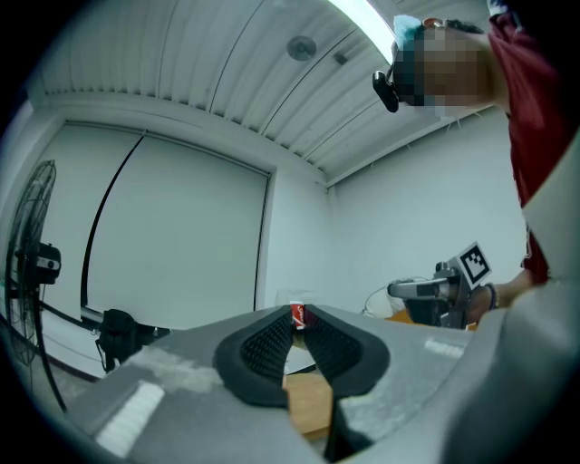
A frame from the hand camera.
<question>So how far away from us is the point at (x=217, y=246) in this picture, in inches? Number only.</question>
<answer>49.1</answer>
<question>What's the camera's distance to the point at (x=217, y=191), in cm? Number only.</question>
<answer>136.6</answer>
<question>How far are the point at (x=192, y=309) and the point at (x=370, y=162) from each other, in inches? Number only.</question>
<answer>103.5</answer>
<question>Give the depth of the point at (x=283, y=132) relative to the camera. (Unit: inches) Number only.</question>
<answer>59.9</answer>
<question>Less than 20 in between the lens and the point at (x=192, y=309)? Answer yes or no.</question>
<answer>no</answer>
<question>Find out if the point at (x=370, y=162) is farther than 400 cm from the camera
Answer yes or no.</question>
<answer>no</answer>
